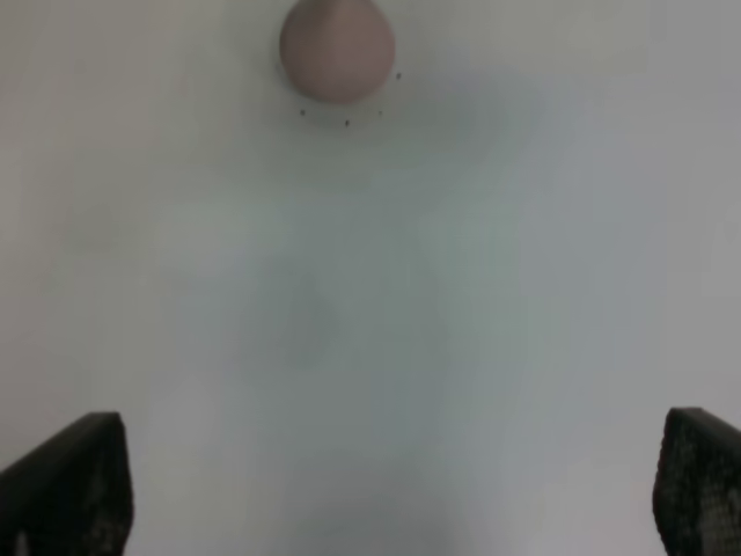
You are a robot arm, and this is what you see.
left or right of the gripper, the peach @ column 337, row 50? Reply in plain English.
Relative to my fingers, the peach @ column 337, row 50 is on my left.
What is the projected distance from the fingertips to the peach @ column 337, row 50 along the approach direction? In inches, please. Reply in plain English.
The gripper's remaining advance to be level with the peach @ column 337, row 50 is 12.5 in.
